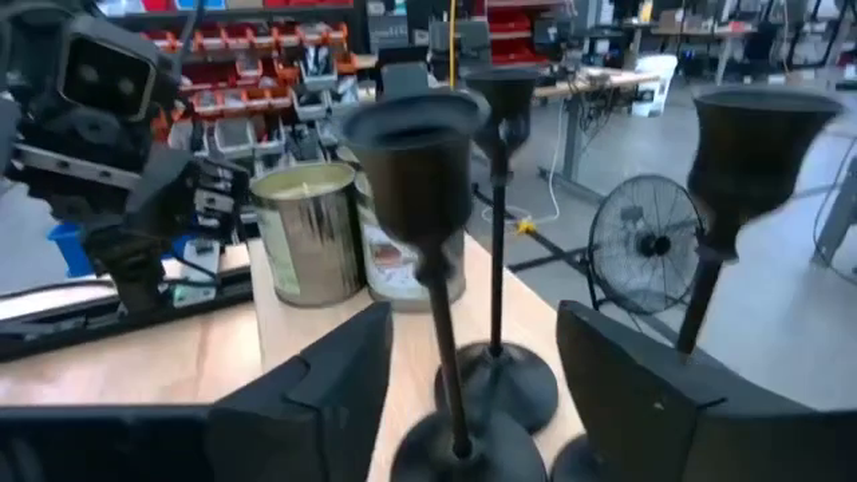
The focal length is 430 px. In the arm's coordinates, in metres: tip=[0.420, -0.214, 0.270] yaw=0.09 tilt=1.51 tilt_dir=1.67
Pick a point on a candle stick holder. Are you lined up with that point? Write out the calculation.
Candle stick holder: at (406, 133)
Spot straight below the gripper: (473, 317)
Error right in the picture ≈ -0.013 m
Error up in the picture ≈ -0.001 m
Picture right, in the arm's axes = (cos(yaw), sin(yaw)) = (cos(0.09), sin(0.09)) = (0.996, 0.090)
Picture up, in the arm's axes = (-sin(yaw), cos(yaw)) = (-0.090, 0.996)
Move = error right × picture right + error up × picture up = -0.013 × (0.996, 0.090) + (-0.001) × (-0.090, 0.996) = (-0.013, -0.002) m
Goal = tip + move = (0.420, -0.214) + (-0.013, -0.002) = (0.407, -0.216) m
Length of the move = √((-0.013)² + (-0.002)²) = 0.013 m
Lined up (within 0.02 m)? 0.013 < 0.02, so yes
